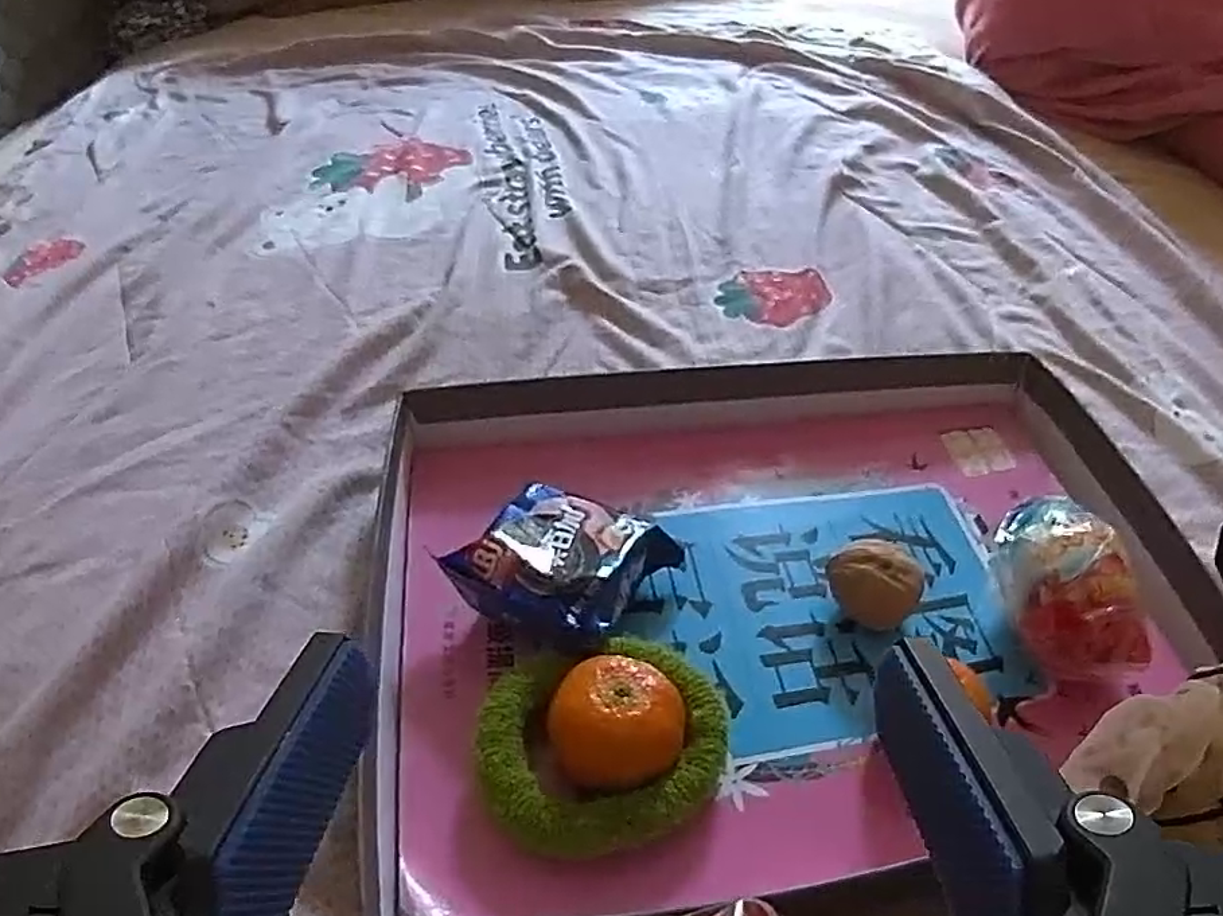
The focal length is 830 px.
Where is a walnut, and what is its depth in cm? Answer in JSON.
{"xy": [880, 583], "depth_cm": 27.1}
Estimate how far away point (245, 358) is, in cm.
39.0
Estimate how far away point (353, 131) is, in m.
0.61
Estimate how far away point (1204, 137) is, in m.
0.68
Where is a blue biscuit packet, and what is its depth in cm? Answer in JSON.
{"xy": [559, 564], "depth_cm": 26.8}
